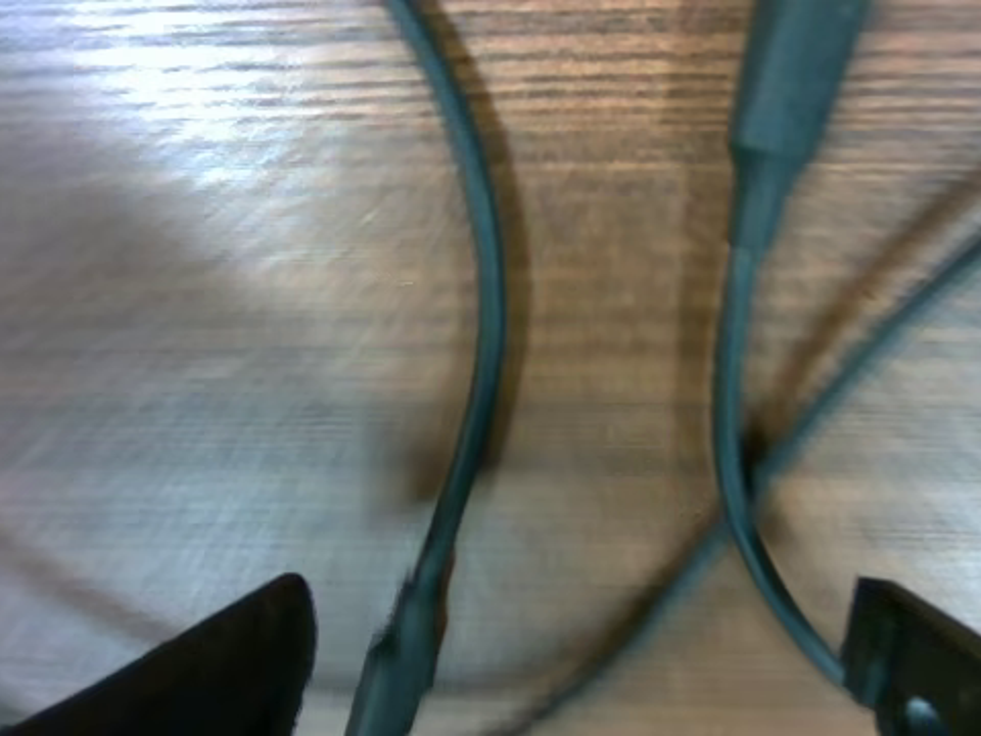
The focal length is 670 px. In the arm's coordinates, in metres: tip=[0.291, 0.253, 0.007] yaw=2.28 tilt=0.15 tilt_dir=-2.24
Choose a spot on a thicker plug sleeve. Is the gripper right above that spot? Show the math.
Thicker plug sleeve: at (779, 93)
Spot straight below the gripper: (593, 540)
Offset right in the image ≈ 0.025 m
Offset up in the image ≈ 0.071 m
Image right, in the arm's axes = (cos(yaw), sin(yaw)) = (cos(2.28), sin(2.28)) = (-0.651, 0.759)
Image up, in the arm's axes = (-sin(yaw), cos(yaw)) = (-0.759, -0.651)
Move = offset right · image right + offset up · image up = 0.025 · (-0.651, 0.759) + 0.071 · (-0.759, -0.651) = (-0.070, -0.027) m
Target = tip + move = (0.291, 0.253) + (-0.070, -0.027) = (0.221, 0.226) m
Distance to move = √((-0.070)² + (-0.027)²) = 0.075 m
Lined up (within 0.02 m)? 0.075 ≥ 0.02, so no
